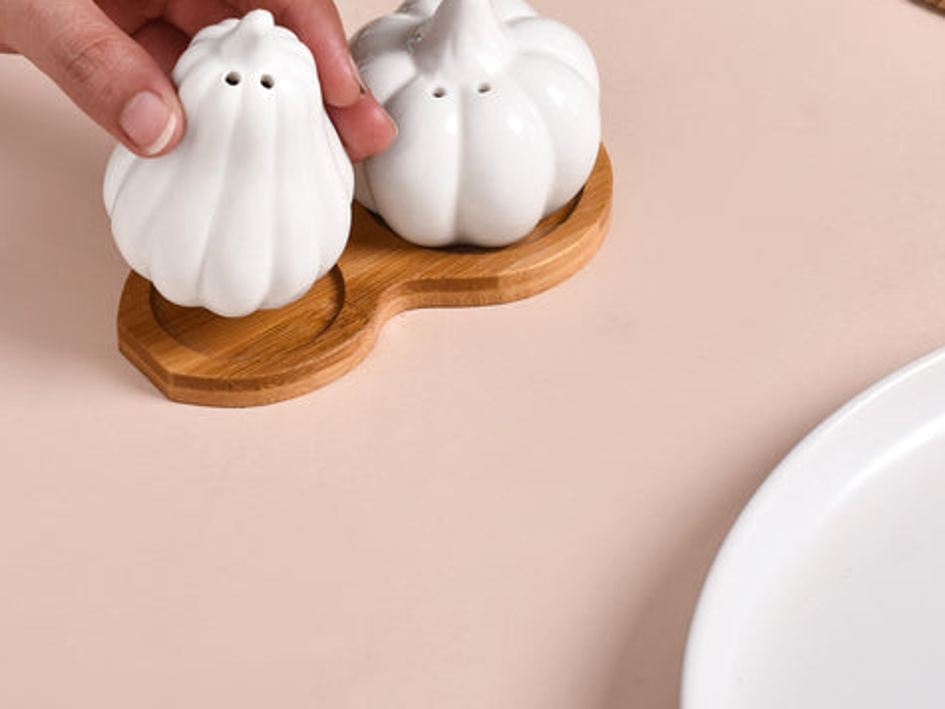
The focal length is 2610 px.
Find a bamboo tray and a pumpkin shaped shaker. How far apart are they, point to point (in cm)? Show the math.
Bamboo tray: at (345, 307), depth ≈ 78.1 cm
Pumpkin shaped shaker: at (239, 178), depth ≈ 73.0 cm
Gap in the image plane ≈ 4.9 cm
Depth gap = 78.1 - 73.0 = 5.1 cm
Straight-line distance = √(gap in the image plane² + depth gap²) = √(4.9² + 5.1²) = 7.1 cm
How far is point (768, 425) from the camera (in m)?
0.758
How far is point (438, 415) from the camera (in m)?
0.767
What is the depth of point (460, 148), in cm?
76.5
